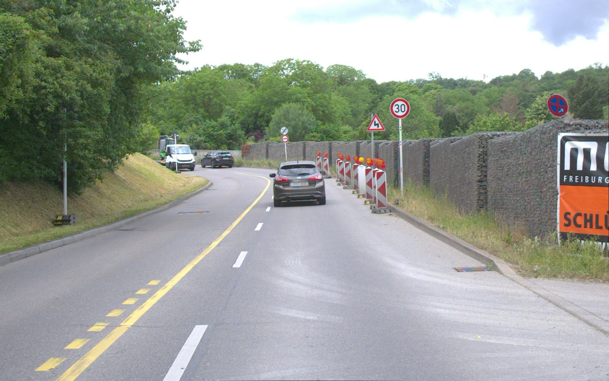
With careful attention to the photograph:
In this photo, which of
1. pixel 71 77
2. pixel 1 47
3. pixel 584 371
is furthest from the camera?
pixel 71 77

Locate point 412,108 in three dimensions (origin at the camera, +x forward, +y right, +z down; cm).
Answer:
(3208, 326, -229)

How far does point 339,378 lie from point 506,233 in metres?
11.2

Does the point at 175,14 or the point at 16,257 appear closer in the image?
the point at 16,257

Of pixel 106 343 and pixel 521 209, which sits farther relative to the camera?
pixel 521 209

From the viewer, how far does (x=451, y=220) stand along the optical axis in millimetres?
24783

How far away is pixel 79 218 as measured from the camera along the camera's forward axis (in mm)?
27526

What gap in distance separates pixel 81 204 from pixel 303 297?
20428 millimetres

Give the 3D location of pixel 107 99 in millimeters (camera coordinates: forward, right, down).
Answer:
(26926, -4827, -2142)

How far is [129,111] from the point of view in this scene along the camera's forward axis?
30.4 metres

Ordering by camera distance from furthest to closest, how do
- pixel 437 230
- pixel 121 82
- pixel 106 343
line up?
pixel 121 82 > pixel 437 230 > pixel 106 343

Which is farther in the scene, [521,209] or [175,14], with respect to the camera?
[175,14]

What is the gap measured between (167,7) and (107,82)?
504 cm

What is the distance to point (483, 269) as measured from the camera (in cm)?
1553

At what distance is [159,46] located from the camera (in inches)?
1192

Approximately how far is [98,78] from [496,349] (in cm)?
1872

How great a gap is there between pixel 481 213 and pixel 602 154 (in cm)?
651

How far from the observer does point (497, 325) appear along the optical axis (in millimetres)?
10534

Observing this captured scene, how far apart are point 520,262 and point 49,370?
28.6ft

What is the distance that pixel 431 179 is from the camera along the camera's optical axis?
32.9 metres

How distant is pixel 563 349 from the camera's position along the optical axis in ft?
30.3

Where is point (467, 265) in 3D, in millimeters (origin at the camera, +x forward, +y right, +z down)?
(16047, 2432, 1161)

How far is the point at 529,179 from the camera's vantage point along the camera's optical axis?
60.7ft
